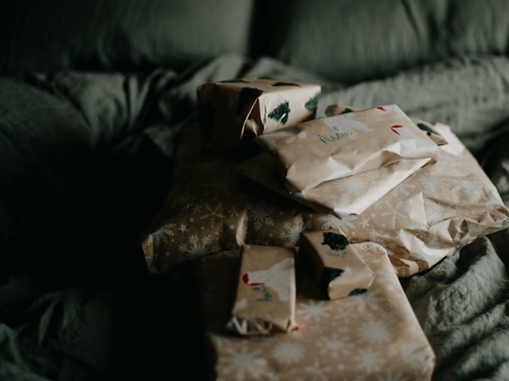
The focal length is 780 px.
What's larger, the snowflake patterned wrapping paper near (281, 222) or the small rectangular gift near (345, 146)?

the snowflake patterned wrapping paper

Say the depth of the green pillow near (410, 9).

around 154.2 centimetres

